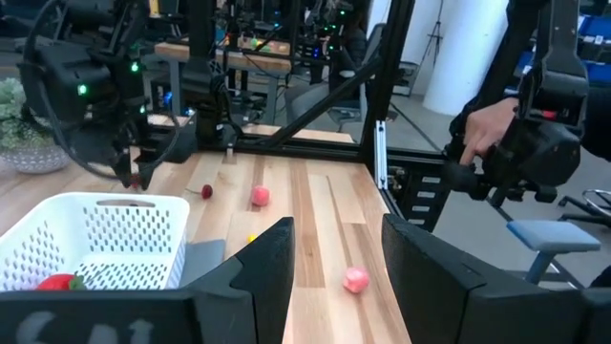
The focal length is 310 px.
In the displayed image, does the red fruit near (206, 190) lie down or up relative to the tiny red-and-green toy fruit near (60, 281)? Up.
is the robot hand on the right or left of the red fruit near (206, 190) in this shot? Right.
Looking at the picture, would you say the tiny red-and-green toy fruit near (60, 281) is left or right of the red fruit near (206, 190)? Left.
